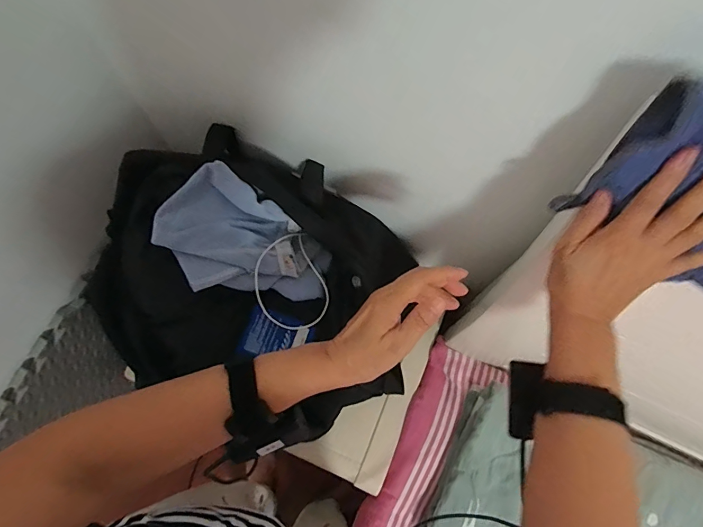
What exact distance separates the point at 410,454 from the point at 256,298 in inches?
16.32

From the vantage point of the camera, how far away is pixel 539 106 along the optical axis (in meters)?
0.73

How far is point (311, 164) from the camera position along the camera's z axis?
64.9 cm

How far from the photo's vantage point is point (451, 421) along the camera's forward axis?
750 mm

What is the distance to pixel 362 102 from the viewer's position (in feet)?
2.20

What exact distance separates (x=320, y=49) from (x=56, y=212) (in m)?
0.45

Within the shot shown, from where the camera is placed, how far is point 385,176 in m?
0.65

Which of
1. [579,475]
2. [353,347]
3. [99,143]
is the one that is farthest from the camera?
[99,143]

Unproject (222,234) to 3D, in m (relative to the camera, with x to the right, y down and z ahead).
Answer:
(-0.171, -0.038, 0.558)

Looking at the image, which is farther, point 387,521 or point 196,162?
point 387,521

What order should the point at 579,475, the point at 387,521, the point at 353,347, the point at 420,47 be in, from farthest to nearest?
the point at 387,521 > the point at 420,47 > the point at 353,347 > the point at 579,475

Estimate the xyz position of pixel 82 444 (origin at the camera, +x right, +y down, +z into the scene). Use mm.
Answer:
(-182, 123, 285)

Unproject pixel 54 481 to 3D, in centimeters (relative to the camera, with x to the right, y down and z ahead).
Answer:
(-19.2, 14.1, 27.2)

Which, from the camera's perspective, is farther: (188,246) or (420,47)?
(420,47)

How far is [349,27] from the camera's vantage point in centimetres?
58.5

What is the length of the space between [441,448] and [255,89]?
0.66 m

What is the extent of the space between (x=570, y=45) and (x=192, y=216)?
638 millimetres

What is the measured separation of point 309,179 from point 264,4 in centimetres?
22.9

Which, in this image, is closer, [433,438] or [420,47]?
[420,47]

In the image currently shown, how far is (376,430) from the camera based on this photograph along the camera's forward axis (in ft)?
2.56

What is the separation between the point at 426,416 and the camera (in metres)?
0.77

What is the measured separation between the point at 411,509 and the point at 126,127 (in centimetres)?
75.5

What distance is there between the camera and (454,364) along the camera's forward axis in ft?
2.59
